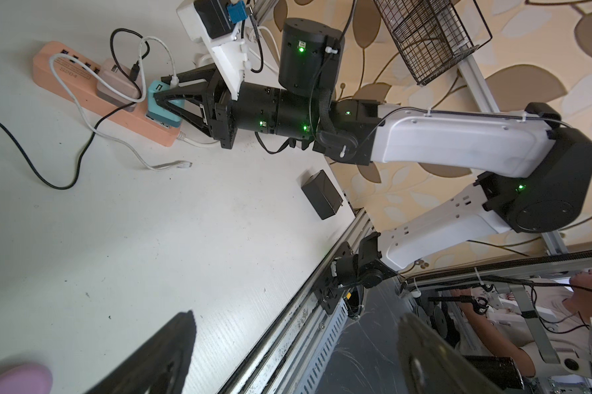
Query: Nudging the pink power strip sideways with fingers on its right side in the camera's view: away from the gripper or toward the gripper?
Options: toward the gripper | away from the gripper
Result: away from the gripper
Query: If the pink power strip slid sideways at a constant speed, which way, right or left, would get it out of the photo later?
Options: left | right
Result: right
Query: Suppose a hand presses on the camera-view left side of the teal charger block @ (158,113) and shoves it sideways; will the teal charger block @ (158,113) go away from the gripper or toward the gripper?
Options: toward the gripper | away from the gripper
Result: toward the gripper
